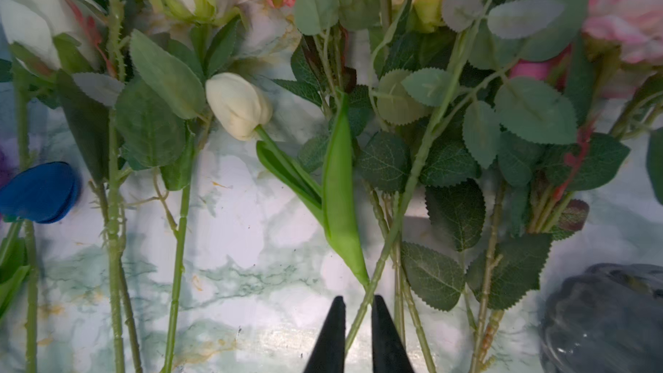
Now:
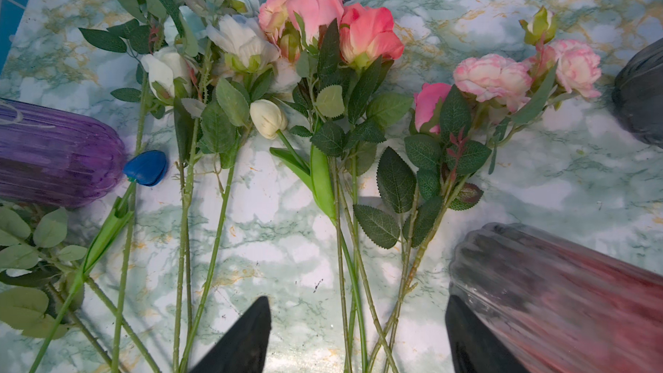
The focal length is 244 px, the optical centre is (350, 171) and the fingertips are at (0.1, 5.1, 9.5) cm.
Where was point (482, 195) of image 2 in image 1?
[587, 215]
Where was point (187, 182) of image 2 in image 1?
[112, 217]
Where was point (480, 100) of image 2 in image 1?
[632, 58]
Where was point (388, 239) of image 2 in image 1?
[447, 296]
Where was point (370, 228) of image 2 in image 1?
[420, 281]
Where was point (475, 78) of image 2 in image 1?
[631, 13]
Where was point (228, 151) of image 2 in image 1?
[177, 161]
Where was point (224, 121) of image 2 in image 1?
[162, 112]
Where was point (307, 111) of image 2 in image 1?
[319, 93]
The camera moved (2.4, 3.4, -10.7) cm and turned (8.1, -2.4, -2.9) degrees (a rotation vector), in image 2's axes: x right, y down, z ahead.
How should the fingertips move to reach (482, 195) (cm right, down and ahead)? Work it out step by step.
In image 1: (587, 215)
Lens distortion: small
With the camera's turn undone = (587, 215) rotated by (-8.1, 2.4, 2.9) degrees = (615, 268)
Parallax in x = 615 - 482 = 133 px
Pixels from centre = 615 - 350 = 265 px
Depth = (focal length * move right - pixels from centre * move ahead) / parallax = (244 * 2.4 - 265 * (-10.7)) / 133 = (585.6 - (-2835.5)) / 133 = 3421.1 / 133 = 25.7 cm
Right of the camera: about 13.7 cm
Down from the camera: about 2.4 cm
From the fingertips = (right, down, depth) - fingertips = (13.7, 2.4, 25.7) - (0.1, 5.1, 9.5) = (13.6, -2.7, 16.2) cm
Between the fingers? no
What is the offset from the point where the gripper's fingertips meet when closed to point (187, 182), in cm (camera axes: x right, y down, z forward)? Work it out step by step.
In image 1: (112, 217)
Lens distortion: small
With the camera's turn undone = (112, 217) rotated by (-8.1, 2.4, 2.9) degrees = (121, 239)
Parallax in x = 121 - 187 = -66 px
Pixels from centre = 121 - 350 = -229 px
Depth = (focal length * move right - pixels from centre * move ahead) / parallax = (244 * 2.4 - (-229) * (-10.7)) / (-66) = (585.6 - 2450.3) / (-66) = -1864.7 / (-66) = 28.3 cm
Right of the camera: about -19.1 cm
Down from the camera: about 1.2 cm
From the fingertips = (right, down, depth) - fingertips = (-19.1, 1.2, 28.3) - (0.1, 5.1, 9.5) = (-19.2, -3.9, 18.8) cm
Between the fingers? no
